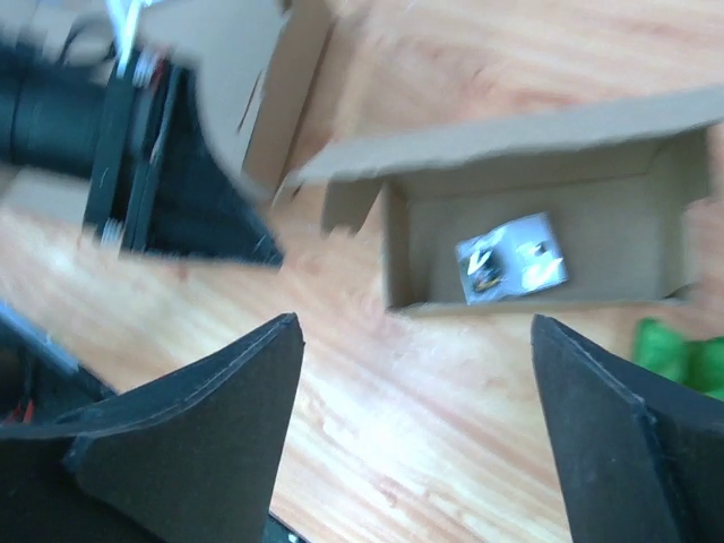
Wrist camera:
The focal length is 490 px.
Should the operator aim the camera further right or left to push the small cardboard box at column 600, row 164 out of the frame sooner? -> Left.
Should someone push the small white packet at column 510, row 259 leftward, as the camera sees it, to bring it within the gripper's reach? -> Yes.
